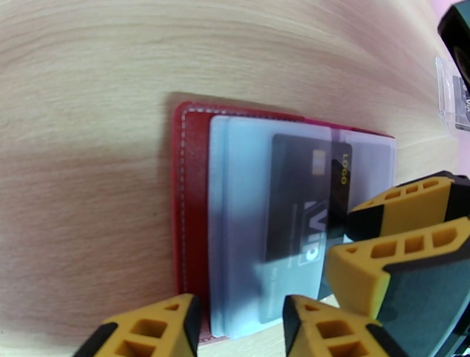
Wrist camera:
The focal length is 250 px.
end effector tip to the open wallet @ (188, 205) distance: 2 in.
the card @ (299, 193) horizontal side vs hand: Right.
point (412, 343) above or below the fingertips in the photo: Below.
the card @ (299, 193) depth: 4 in.
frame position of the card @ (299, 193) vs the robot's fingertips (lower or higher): Higher.
